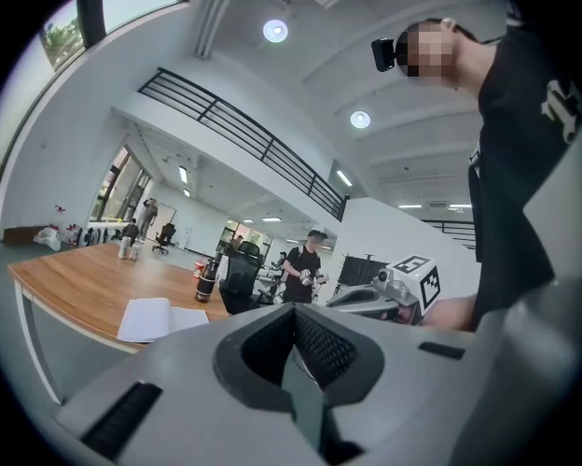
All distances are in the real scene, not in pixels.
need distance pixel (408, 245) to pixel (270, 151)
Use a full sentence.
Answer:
Measured in 3D, the distance from pixel (408, 245) to pixel (270, 151) is 3.78 meters.
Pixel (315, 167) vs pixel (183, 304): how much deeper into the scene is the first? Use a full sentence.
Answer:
From the viewpoint, pixel (315, 167) is farther than pixel (183, 304) by approximately 3.38 meters.
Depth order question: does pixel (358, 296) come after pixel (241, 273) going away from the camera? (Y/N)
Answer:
N
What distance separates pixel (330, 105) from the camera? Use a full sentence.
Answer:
From the viewpoint of this photo, pixel (330, 105) is 3.49 meters away.
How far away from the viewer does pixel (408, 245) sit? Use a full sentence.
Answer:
The estimated depth of pixel (408, 245) from the camera is 2.64 meters.
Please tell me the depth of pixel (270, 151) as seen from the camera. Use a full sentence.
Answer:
Pixel (270, 151) lies at roughly 2.90 meters from the camera.
